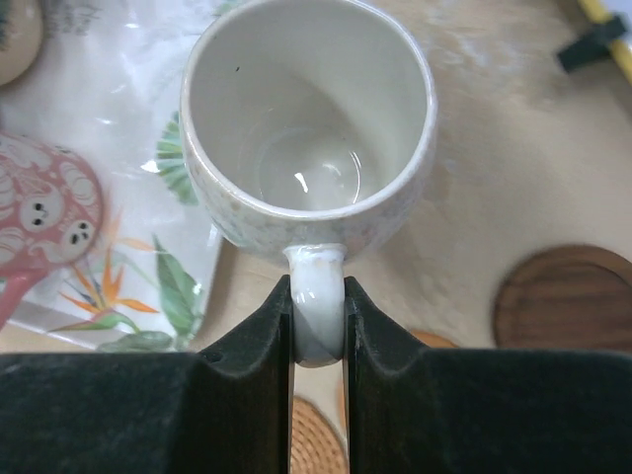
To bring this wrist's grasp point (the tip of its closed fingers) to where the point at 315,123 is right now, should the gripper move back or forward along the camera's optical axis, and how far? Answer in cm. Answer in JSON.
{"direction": "forward", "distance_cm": 2.2}

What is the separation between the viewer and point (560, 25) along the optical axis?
0.738 feet

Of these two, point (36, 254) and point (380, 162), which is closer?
point (380, 162)

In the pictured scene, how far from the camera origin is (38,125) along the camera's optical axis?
27.2cm

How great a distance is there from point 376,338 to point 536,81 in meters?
0.216

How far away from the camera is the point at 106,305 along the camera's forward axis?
10.48 inches

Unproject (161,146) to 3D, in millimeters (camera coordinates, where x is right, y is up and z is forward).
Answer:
(-108, 64, 258)

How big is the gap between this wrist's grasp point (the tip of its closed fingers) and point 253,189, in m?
0.054

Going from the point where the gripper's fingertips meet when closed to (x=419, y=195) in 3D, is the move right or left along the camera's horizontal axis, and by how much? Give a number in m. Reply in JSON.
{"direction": "right", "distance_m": 0.034}

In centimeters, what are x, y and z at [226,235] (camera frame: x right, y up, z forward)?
(-3.5, 0.2, 14.2)

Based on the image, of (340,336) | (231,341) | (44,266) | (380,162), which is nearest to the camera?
(231,341)

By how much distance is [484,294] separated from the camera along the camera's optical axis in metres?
0.232

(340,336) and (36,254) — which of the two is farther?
(36,254)

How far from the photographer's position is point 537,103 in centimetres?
22.7

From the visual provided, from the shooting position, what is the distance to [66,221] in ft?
0.756

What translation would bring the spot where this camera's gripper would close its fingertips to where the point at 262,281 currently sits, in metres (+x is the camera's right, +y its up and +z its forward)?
(-0.038, -0.010, 0.104)

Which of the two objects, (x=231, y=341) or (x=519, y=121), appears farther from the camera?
(x=519, y=121)

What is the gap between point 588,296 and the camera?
21.7 centimetres

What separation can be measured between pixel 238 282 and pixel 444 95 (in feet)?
0.577

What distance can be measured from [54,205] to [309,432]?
0.204 metres

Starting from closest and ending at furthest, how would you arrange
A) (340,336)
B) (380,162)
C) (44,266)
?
(340,336), (380,162), (44,266)

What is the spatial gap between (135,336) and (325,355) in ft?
0.630

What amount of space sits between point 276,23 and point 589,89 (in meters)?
0.194

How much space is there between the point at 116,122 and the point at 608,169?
31.1 centimetres

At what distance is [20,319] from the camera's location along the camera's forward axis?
0.263m

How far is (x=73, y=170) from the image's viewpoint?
9.54 inches

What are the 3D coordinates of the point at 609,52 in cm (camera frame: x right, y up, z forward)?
(14.8, 9.7, 19.7)
